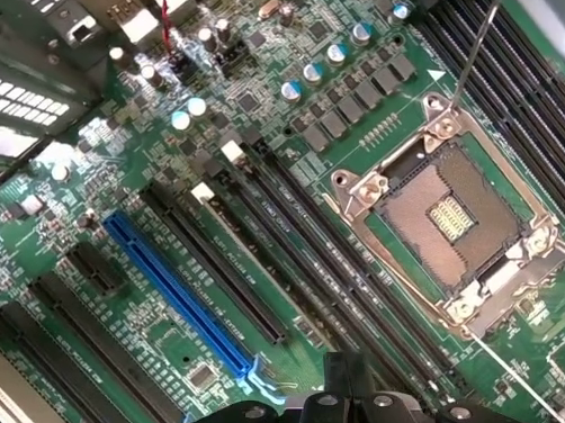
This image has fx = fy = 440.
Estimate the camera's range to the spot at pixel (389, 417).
Around 3.9 inches
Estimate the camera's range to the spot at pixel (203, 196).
Around 6.9 inches
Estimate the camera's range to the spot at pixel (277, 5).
Around 7.7 inches
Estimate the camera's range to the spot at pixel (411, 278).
Around 8.0 inches
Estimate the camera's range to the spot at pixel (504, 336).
Around 8.1 inches
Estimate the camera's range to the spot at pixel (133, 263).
Around 8.0 inches
